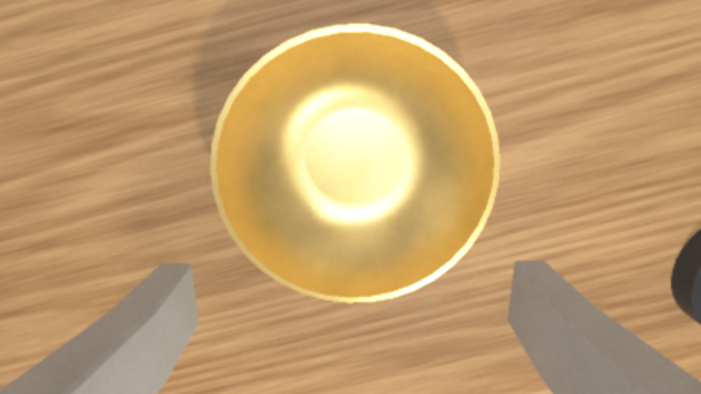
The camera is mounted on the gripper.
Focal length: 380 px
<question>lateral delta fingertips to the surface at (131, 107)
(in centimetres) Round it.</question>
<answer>left: 13 centimetres</answer>
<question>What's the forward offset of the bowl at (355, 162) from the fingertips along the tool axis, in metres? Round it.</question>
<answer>about 0.14 metres</answer>
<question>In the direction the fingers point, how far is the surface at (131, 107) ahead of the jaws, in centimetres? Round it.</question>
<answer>about 15 centimetres</answer>
